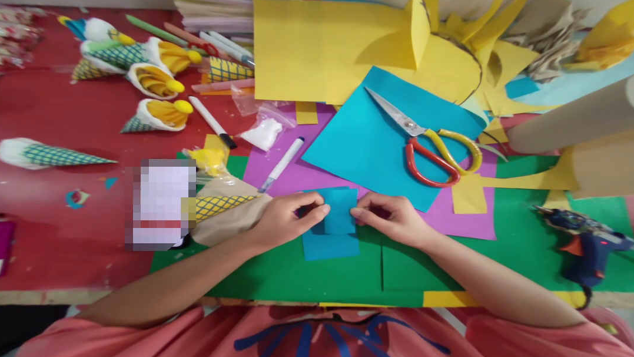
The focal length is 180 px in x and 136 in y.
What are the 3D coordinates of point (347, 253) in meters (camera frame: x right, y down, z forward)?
(0.043, 0.140, 0.244)

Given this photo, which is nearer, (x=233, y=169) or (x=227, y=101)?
(x=233, y=169)

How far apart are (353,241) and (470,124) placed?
0.29m

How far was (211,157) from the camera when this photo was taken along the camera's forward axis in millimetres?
272

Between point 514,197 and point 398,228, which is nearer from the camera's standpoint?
point 398,228

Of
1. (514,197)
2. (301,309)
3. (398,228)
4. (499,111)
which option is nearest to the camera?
(398,228)

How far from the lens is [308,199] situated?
20.7cm

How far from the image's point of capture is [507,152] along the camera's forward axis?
27.1cm

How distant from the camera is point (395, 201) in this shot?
0.662ft

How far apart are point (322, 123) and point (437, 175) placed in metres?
0.20

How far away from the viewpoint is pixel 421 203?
25.8 centimetres

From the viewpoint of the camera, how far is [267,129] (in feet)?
0.90

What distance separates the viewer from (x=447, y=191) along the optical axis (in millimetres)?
260

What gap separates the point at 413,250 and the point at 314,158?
0.22m

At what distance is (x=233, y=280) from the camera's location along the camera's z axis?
0.818ft

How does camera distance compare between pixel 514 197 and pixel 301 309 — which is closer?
pixel 301 309

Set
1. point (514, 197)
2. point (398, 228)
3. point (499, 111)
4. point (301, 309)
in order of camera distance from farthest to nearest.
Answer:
1. point (499, 111)
2. point (514, 197)
3. point (301, 309)
4. point (398, 228)

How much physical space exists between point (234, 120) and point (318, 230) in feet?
0.85

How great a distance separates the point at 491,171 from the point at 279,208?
32.0 centimetres

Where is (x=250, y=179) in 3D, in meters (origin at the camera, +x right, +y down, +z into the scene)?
(-0.098, 0.003, 0.285)

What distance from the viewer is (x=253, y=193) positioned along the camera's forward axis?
0.901 ft

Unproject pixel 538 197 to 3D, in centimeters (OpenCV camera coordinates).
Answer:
(34.2, 3.8, 25.6)

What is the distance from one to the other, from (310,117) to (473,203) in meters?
0.30
